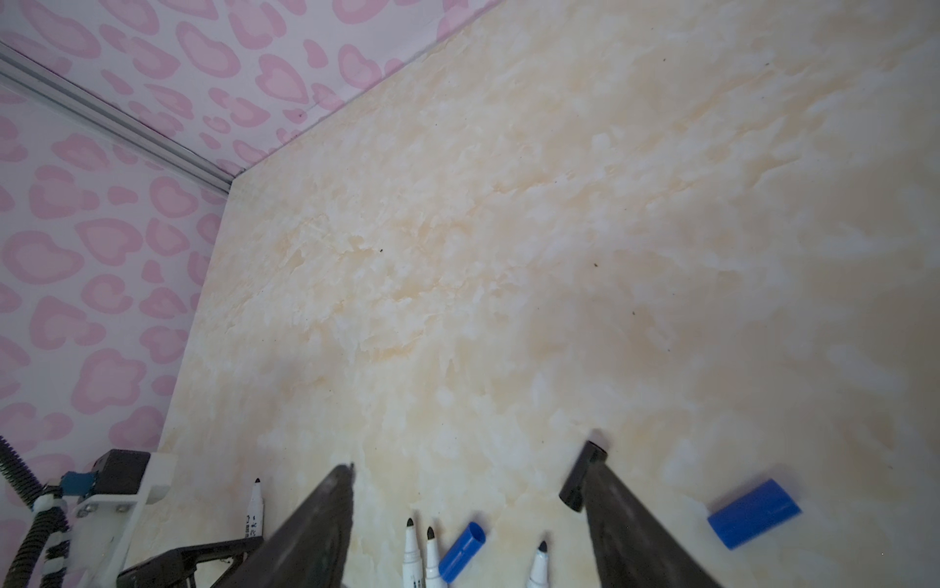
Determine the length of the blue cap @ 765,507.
I'd say 34 mm.
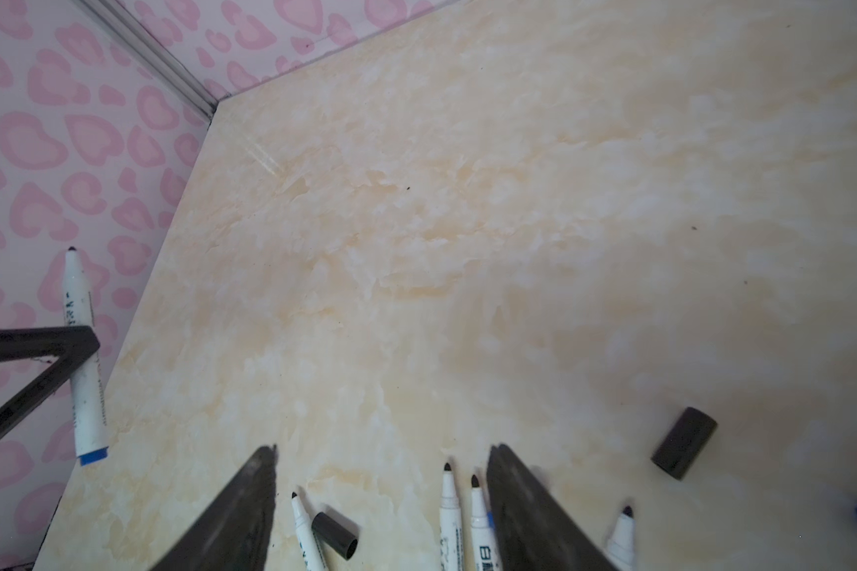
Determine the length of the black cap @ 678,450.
I'd say 35 mm.
